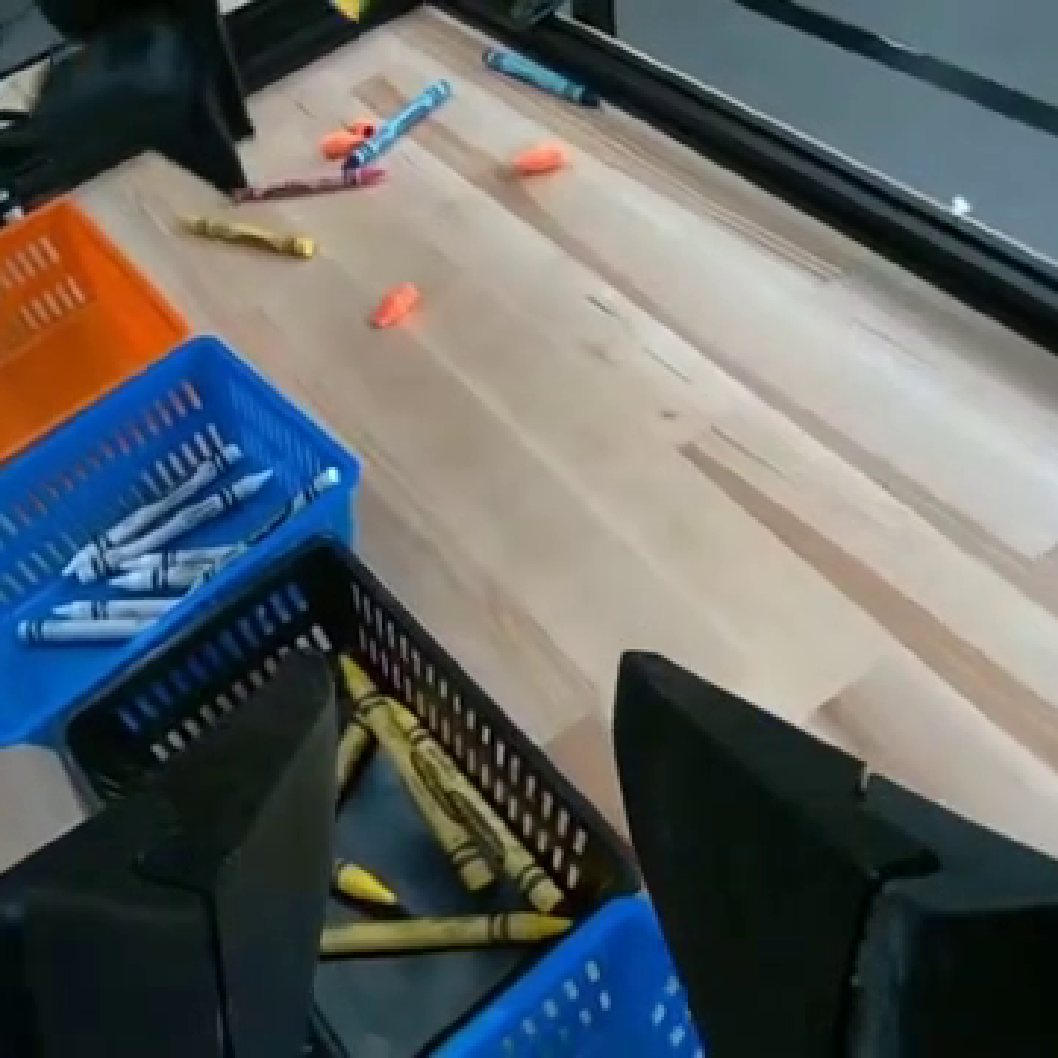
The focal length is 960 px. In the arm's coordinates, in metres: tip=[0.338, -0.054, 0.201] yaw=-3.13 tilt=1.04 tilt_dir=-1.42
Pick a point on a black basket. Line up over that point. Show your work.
Black basket: at (312, 603)
Going straight down, the gripper lands at: (602, 1017)
Gap right in the image ≈ -0.084 m
Gap up in the image ≈ 0.136 m
Image right, in the arm's axes = (cos(yaw), sin(yaw)) = (cos(-3.13), sin(-3.13)) = (-1.000, -0.012)
Image up, in the arm's axes = (-sin(yaw), cos(yaw)) = (0.012, -1.000)
Move = gap right × image right + gap up × image up = -0.084 × (-1.000, -0.012) + 0.136 × (0.012, -1.000) = (0.086, -0.135) m
Target = tip + move = (0.338, -0.054) + (0.086, -0.135) = (0.424, -0.189) m
Distance to move = √(0.086² + (-0.135)²) = 0.160 m
Lined up before the move (within 0.02 m)? 0.160 ≥ 0.02, so no
